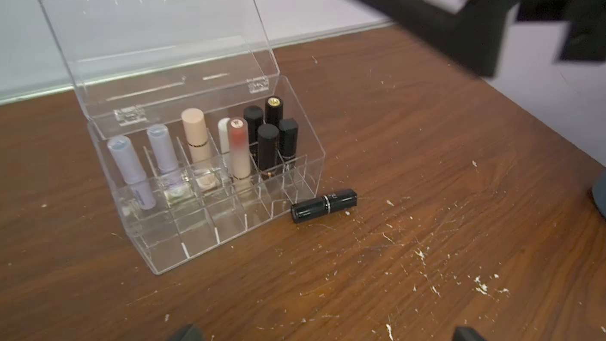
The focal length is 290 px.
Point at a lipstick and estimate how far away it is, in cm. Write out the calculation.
Location: (319, 207)
Endpoints: (291, 215), (356, 194)
Span in pixels = √((356 − 291)² + (215 − 194)²) = 68 px
Actual span ≈ 7.8 cm
Distance = focal length × actual span / span in pixels = 290 × 7.8 / 68 = 33.3 cm
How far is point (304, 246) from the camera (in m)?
0.306
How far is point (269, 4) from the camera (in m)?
0.516
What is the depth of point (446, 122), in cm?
49.1
